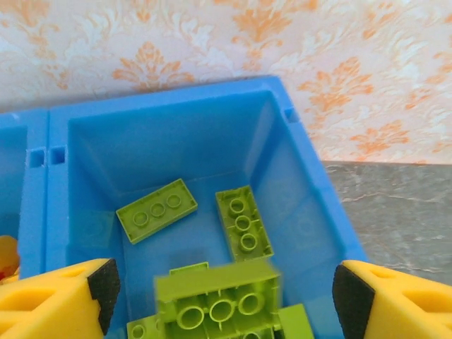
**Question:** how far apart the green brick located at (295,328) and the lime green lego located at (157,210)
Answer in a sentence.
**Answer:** I'd say 14.1 cm.

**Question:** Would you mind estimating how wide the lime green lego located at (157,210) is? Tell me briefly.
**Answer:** roughly 3.2 cm

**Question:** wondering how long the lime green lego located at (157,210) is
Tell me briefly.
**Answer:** 6.4 cm or so.

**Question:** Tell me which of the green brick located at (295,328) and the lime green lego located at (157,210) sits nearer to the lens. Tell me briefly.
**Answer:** Closer: the green brick

